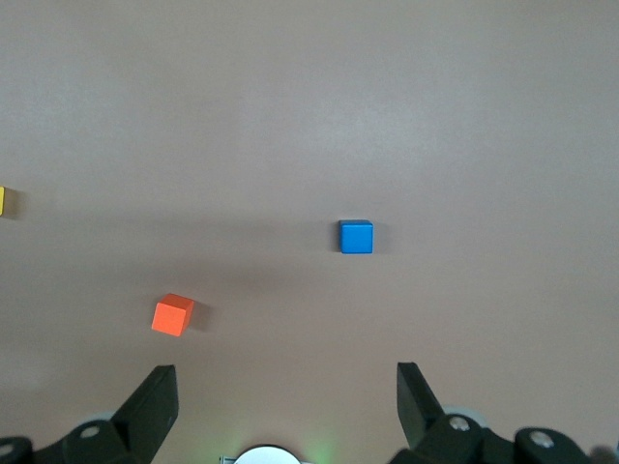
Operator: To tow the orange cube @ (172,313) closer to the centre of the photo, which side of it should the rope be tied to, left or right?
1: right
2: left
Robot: 1
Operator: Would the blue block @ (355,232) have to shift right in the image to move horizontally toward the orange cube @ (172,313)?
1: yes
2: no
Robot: 2
